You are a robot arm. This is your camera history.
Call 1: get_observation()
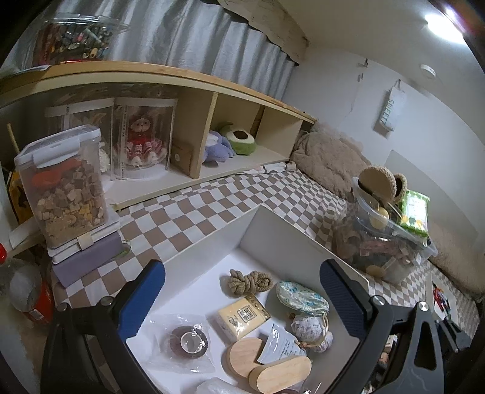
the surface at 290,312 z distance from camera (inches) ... 11.6
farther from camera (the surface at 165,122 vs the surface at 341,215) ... surface at 341,215
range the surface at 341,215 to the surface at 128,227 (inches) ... 25.0
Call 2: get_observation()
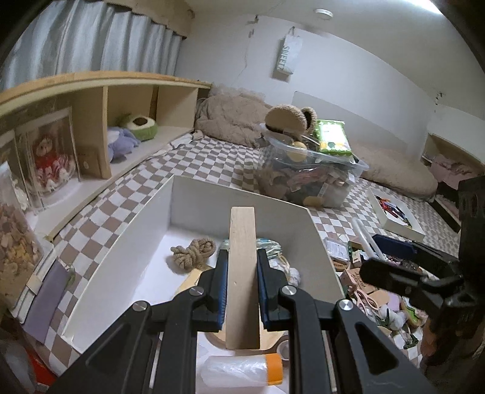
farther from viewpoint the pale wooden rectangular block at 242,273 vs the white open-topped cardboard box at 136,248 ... white open-topped cardboard box
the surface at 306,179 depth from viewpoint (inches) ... 21.7
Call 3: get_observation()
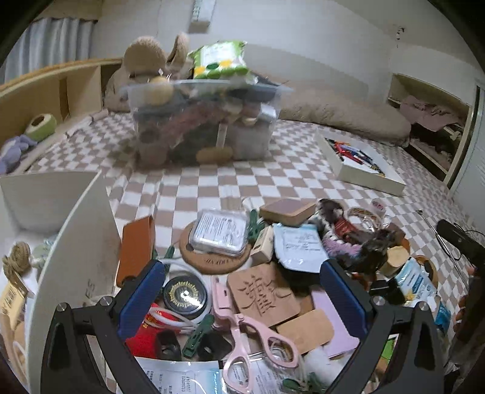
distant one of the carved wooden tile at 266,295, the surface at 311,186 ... surface at 311,186
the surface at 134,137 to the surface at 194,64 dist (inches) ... 12.0
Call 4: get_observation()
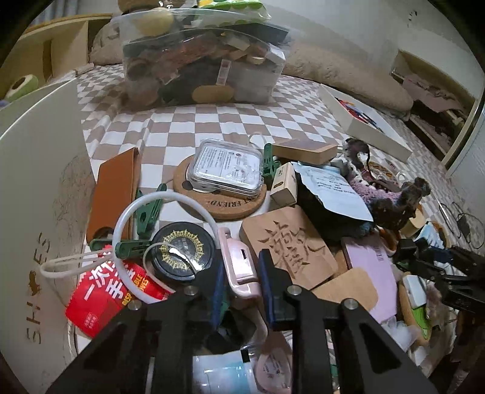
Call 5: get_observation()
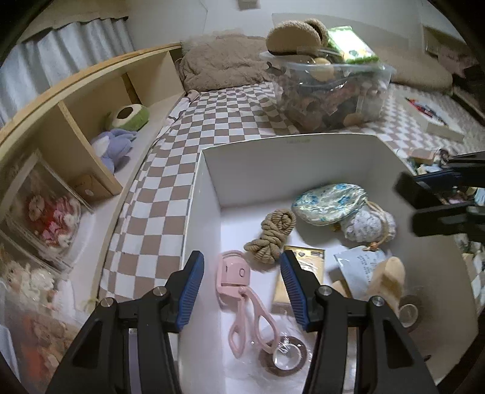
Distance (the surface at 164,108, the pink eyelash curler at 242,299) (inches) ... 30.8
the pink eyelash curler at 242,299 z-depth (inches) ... 7.3
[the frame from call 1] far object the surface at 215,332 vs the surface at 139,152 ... surface at 139,152
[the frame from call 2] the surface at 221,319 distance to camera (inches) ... 2.7
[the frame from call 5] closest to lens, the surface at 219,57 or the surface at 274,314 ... surface at 274,314
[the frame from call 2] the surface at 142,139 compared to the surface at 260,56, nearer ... surface at 142,139
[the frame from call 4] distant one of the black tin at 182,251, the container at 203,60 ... container
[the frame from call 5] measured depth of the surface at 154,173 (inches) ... 15.9
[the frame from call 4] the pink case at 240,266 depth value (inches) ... 4.2
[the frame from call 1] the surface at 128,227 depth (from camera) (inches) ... 12.9
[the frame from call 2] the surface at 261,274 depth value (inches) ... 3.7
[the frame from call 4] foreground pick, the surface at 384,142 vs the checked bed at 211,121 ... checked bed at 211,121
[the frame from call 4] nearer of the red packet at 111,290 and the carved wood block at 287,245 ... red packet
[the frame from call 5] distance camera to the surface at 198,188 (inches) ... 7.5
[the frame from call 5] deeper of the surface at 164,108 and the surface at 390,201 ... surface at 164,108
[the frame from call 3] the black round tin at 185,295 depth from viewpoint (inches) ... 6.9
